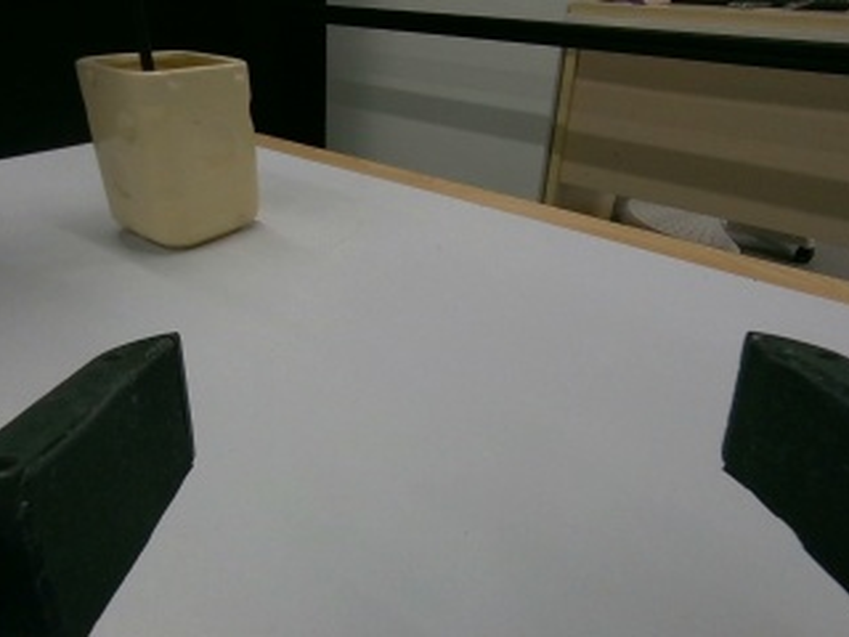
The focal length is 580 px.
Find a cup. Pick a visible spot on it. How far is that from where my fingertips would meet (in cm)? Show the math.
Where the fingertips would meet: at (452, 351), depth ≈ 11.2 cm
Cup: at (168, 112), depth ≈ 33.0 cm
Forward = object depth - fingertip depth = 33.0 - 11.2 = 21.8 cm
Right of the fingertips ≈ -14.6 cm
Down from the fingertips ≈ -12.4 cm
Straight-line distance = sqrt(forward^2 + right^2 + down^2) = sqrt(21.8^2 + (-14.6)^2 + (-12.4)^2) = 29.0 cm
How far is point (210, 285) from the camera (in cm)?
33.5
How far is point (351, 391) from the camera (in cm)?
25.3
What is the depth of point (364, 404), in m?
0.246
